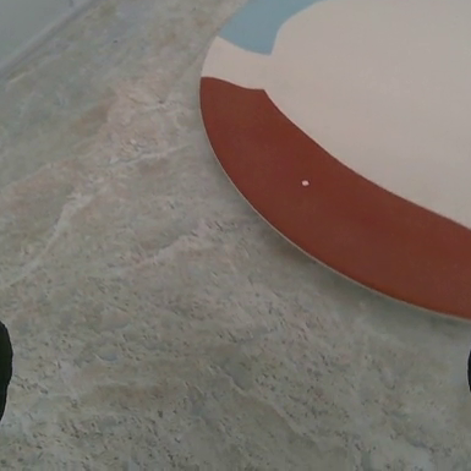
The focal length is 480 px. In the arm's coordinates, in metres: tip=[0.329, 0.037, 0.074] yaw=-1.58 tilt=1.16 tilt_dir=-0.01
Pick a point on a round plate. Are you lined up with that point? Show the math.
Round plate: at (419, 116)
Going straight down, the gripper lands at: (239, 427)
Gap right in the picture ≈ 0.089 m
Gap up in the picture ≈ 0.135 m
Picture right, in the arm's axes = (cos(yaw), sin(yaw)) = (cos(-1.58), sin(-1.58)) = (-0.009, -1.000)
Picture up, in the arm's axes = (-sin(yaw), cos(yaw)) = (1.000, -0.009)
Move = gap right × picture right + gap up × picture up = 0.089 × (-0.009, -1.000) + 0.135 × (1.000, -0.009) = (0.134, -0.090) m
Goal = tip + move = (0.329, 0.037) + (0.134, -0.090) = (0.463, -0.053) m
Length of the move = √(0.134² + (-0.090)²) = 0.161 m
Lined up (within 0.02 m)? 0.161 ≥ 0.02, so no
